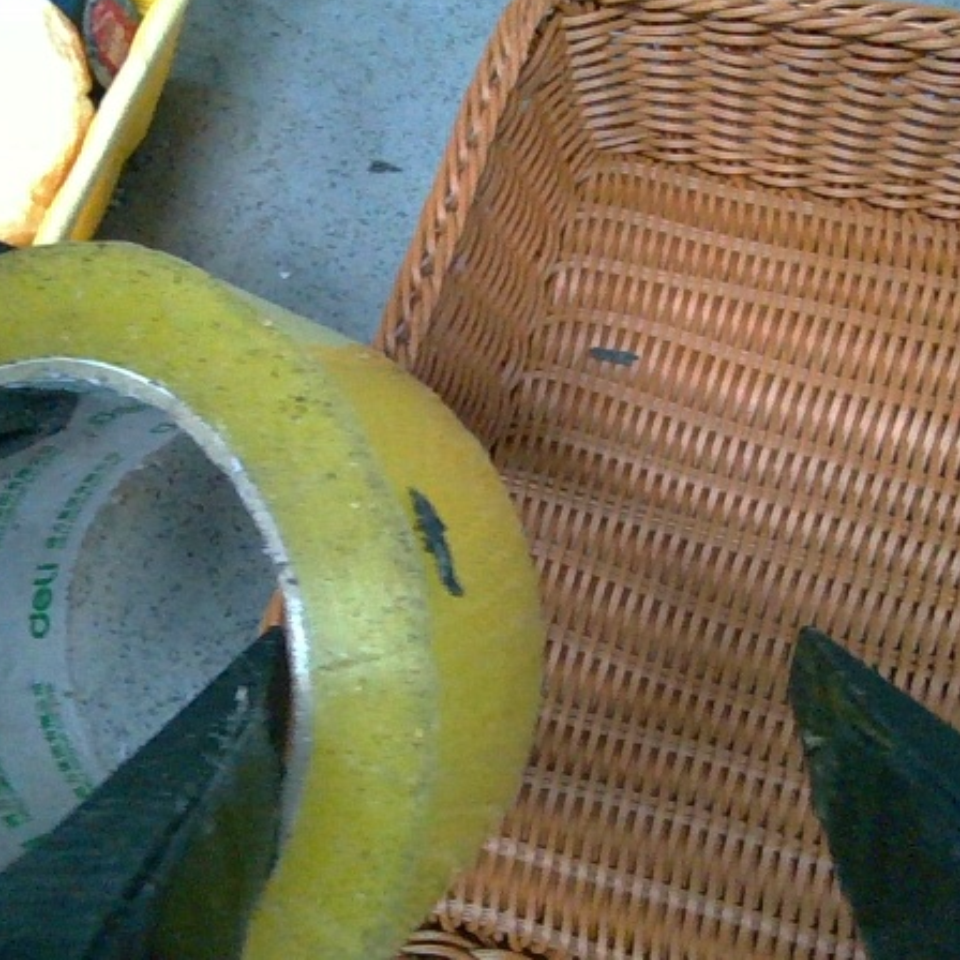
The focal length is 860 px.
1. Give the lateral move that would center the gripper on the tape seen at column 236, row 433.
3.3 centimeters left.
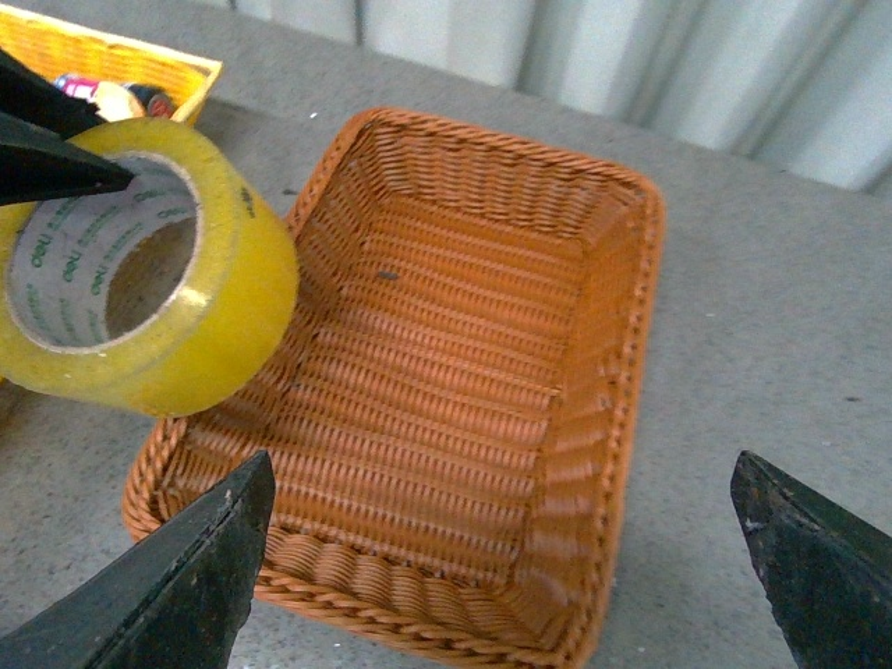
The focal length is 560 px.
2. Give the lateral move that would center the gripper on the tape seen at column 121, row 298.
16.2 centimeters left.
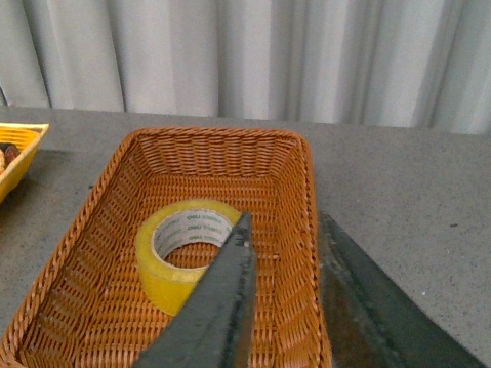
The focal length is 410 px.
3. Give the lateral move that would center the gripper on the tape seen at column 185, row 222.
6.8 centimeters left.
